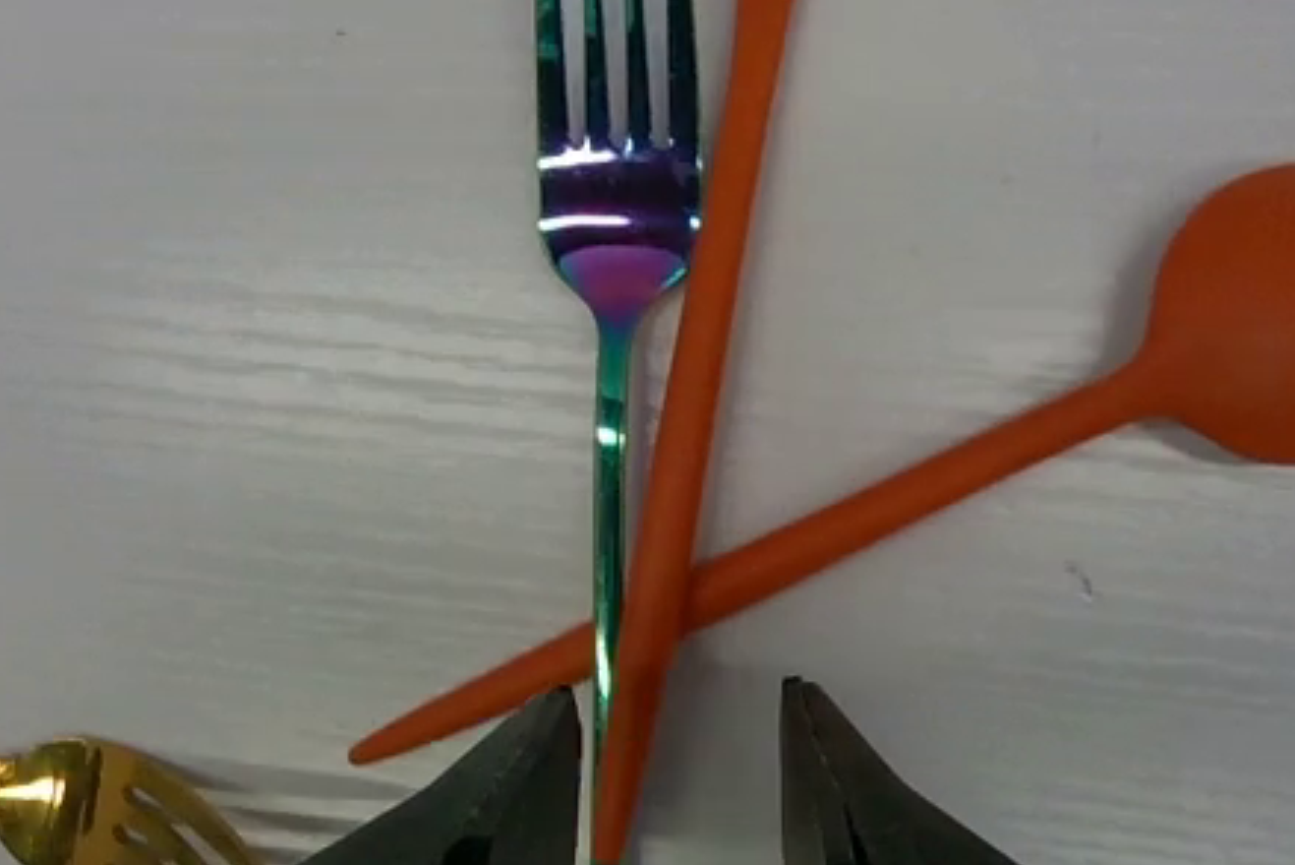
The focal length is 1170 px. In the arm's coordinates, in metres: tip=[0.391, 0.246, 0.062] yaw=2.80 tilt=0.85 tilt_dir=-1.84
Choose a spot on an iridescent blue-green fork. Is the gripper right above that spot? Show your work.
Iridescent blue-green fork: pixel (606, 438)
Going straight down, the gripper lands at: (703, 679)
Offset right in the picture ≈ -0.013 m
Offset up in the picture ≈ 0.037 m
Picture right, in the arm's axes = (cos(yaw), sin(yaw)) = (cos(2.80), sin(2.80)) = (-0.942, 0.335)
Picture up, in the arm's axes = (-sin(yaw), cos(yaw)) = (-0.335, -0.942)
Move = offset right × picture right + offset up × picture up = -0.013 × (-0.942, 0.335) + 0.037 × (-0.335, -0.942) = (0.000, -0.039) m
New position = tip + move = (0.391, 0.246) + (0.000, -0.039) = (0.391, 0.207) m
Length of the move = √(0.000² + (-0.039)²) = 0.039 m
Lined up (within 0.02 m)? 0.039 ≥ 0.02, so no
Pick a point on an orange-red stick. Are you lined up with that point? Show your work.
Orange-red stick: pixel (721, 287)
Going straight down, the gripper lands at: (703, 679)
Offset right in the picture ≈ 0.004 m
Offset up in the picture ≈ 0.058 m
Picture right, in the arm's axes = (cos(yaw), sin(yaw)) = (cos(2.80), sin(2.80)) = (-0.942, 0.335)
Picture up, in the arm's axes = (-sin(yaw), cos(yaw)) = (-0.335, -0.942)
Move = offset right × picture right + offset up × picture up = 0.004 × (-0.942, 0.335) + 0.058 × (-0.335, -0.942) = (-0.023, -0.053) m
New position = tip + move = (0.391, 0.246) + (-0.023, -0.053) = (0.368, 0.193) m
Length of the move = √((-0.023)² + (-0.053)²) = 0.058 m
Lined up (within 0.02 m)? 0.058 ≥ 0.02, so no
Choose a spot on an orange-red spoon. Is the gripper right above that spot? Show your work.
Orange-red spoon: pixel (1290, 311)
Going straight down, the gripper lands at: (703, 679)
Offset right in the picture ≈ 0.082 m
Offset up in the picture ≈ 0.053 m
Picture right, in the arm's axes = (cos(yaw), sin(yaw)) = (cos(2.80), sin(2.80)) = (-0.942, 0.335)
Picture up, in the arm's axes = (-sin(yaw), cos(yaw)) = (-0.335, -0.942)
Move = offset right × picture right + offset up × picture up = 0.082 × (-0.942, 0.335) + 0.053 × (-0.335, -0.942) = (-0.095, -0.022) m
New position = tip + move = (0.391, 0.246) + (-0.095, -0.022) = (0.296, 0.224) m
Length of the move = √((-0.095)² + (-0.022)²) = 0.098 m
Lined up (within 0.02 m)? 0.098 ≥ 0.02, so no
